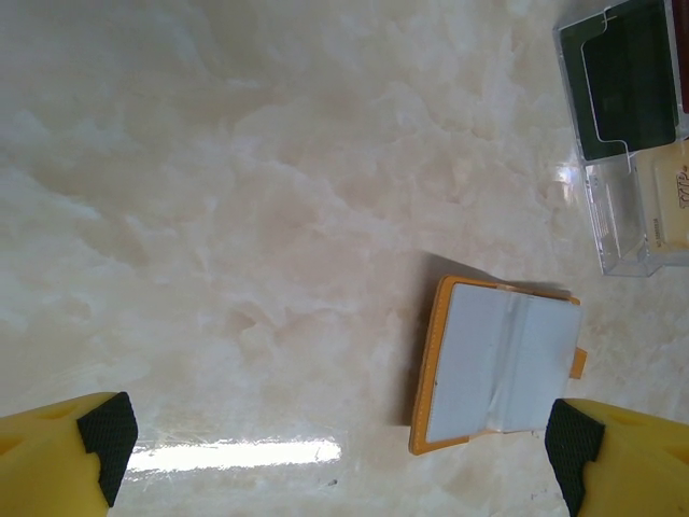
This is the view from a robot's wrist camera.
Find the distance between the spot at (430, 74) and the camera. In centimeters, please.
23.9 centimeters
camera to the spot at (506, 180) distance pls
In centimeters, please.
27.9 centimeters
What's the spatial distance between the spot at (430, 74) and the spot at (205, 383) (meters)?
0.202 meters
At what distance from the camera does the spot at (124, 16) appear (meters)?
0.163 meters
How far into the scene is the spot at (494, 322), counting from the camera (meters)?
0.270 meters
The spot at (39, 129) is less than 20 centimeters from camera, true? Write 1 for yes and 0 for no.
1
